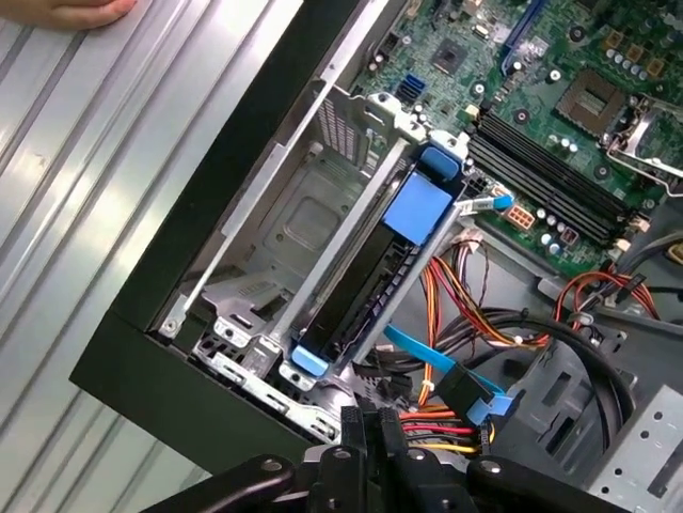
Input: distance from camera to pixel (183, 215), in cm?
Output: around 17.2 cm
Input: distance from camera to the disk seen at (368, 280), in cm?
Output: around 19.1 cm
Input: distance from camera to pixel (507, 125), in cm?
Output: around 31.7 cm
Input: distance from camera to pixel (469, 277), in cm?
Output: around 33.7 cm
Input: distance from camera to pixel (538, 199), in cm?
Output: around 31.6 cm
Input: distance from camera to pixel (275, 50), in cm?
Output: around 16.9 cm
